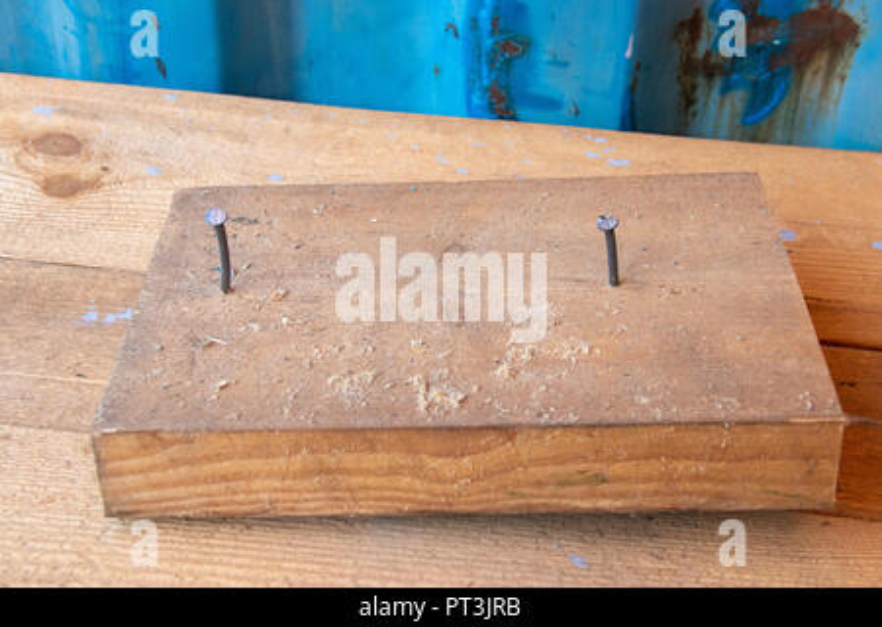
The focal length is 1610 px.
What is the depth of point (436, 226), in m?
0.643
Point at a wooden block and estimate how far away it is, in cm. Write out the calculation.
Position in the image: (465, 386)
Endpoints: (118, 369), (818, 351)
Span in the image = sqrt((818 - 118)**2 + (369 - 351)**2) = 700 px
Real span ~ 24.3 cm
Distance = focal length * real span / span in the image = 1610 * 24.3 / 700 = 55.9 cm
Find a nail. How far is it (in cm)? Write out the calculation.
Position in the image: (222, 243)
Endpoints: (216, 208), (228, 290)
Span in the image = sqrt((228 - 216)**2 + (290 - 208)**2) = 83 px
Real span ~ 3.1 cm
Distance = focal length * real span / span in the image = 1610 * 3.1 / 83 = 60.1 cm
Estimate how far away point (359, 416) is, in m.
0.545
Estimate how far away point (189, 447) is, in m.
0.546
